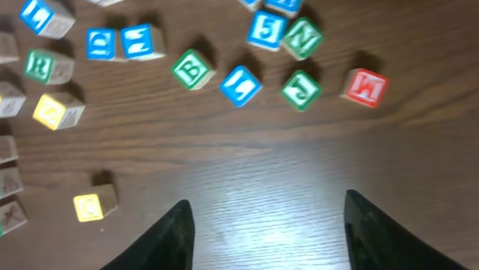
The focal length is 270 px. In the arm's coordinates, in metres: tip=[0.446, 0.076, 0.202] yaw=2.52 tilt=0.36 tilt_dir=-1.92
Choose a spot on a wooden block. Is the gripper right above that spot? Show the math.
Wooden block: at (58, 113)
Where the gripper would land: (280, 133)
Offset right in the picture: about -0.239 m
Offset up in the picture: about 0.021 m
Picture right, in the arm's axes = (cos(yaw), sin(yaw)) = (cos(2.52), sin(2.52)) = (-0.813, 0.582)
Picture up, in the arm's axes = (-sin(yaw), cos(yaw)) = (-0.582, -0.813)
Move = offset right * picture right + offset up * picture up = -0.239 * (-0.813, 0.582) + 0.021 * (-0.582, -0.813) = (0.182, -0.156) m
Goal = tip + move = (0.446, 0.076) + (0.182, -0.156) = (0.628, -0.080) m
Length of the move = sqrt(0.182^2 + (-0.156)^2) = 0.240 m
Lined up (within 0.02 m)? 0.240 >= 0.02, so no
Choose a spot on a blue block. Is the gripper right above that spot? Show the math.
Blue block: at (241, 86)
Where the gripper would land: (280, 133)
Offset right in the picture: about -0.037 m
Offset up in the picture: about 0.051 m
Picture right, in the arm's axes = (cos(yaw), sin(yaw)) = (cos(2.52), sin(2.52)) = (-0.813, 0.582)
Picture up, in the arm's axes = (-sin(yaw), cos(yaw)) = (-0.582, -0.813)
Move = offset right * picture right + offset up * picture up = -0.037 * (-0.813, 0.582) + 0.051 * (-0.582, -0.813) = (0.000, -0.063) m
Goal = tip + move = (0.446, 0.076) + (0.000, -0.063) = (0.446, 0.013) m
Length of the move = sqrt(0.000^2 + (-0.063)^2) = 0.063 m
Lined up (within 0.02 m)? 0.063 >= 0.02, so no
